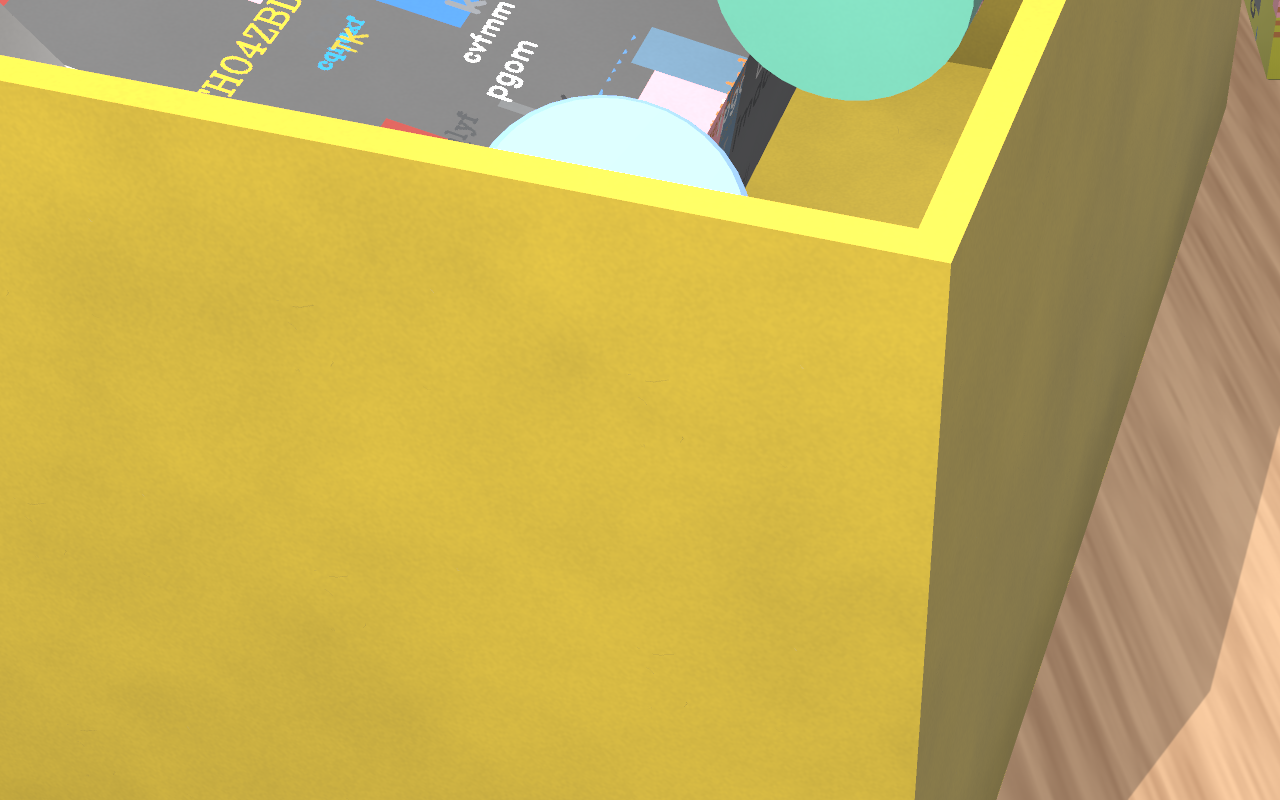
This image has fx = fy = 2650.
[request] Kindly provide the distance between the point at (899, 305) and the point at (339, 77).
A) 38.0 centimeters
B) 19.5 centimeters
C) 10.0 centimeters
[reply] B
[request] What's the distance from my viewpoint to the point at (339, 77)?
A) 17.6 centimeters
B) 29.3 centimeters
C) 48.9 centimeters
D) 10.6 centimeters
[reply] C
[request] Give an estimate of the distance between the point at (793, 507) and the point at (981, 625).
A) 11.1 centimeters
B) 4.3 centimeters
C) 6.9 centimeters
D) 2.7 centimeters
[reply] C
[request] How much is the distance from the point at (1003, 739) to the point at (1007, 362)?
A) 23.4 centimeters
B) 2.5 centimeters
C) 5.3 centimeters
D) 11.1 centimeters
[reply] D
